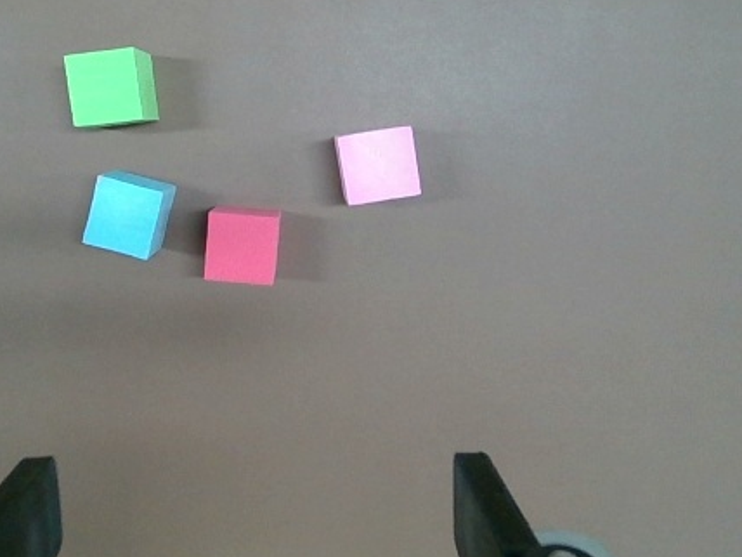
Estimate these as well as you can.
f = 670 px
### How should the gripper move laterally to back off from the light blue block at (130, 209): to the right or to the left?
right

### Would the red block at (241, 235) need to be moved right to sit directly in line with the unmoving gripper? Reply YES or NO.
YES

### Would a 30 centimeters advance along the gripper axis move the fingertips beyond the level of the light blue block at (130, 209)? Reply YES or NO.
NO

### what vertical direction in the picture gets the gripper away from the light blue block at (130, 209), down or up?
down

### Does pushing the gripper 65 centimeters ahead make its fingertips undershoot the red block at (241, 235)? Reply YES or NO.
NO

